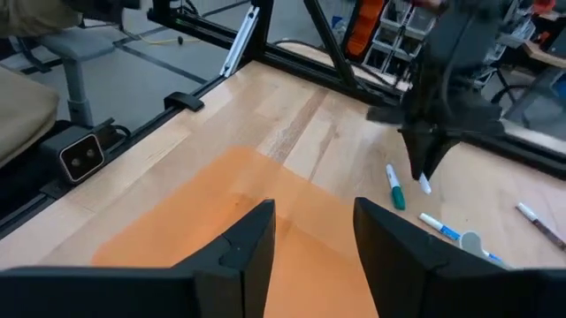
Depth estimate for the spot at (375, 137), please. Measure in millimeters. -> ~509 millimeters
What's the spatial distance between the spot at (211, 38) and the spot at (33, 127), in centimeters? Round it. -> ~39 centimeters
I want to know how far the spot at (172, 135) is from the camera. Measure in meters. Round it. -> ~0.40 meters
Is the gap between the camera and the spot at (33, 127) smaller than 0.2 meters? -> nope
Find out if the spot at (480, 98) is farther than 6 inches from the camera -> yep
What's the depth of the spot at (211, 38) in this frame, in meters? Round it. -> ~0.65 meters
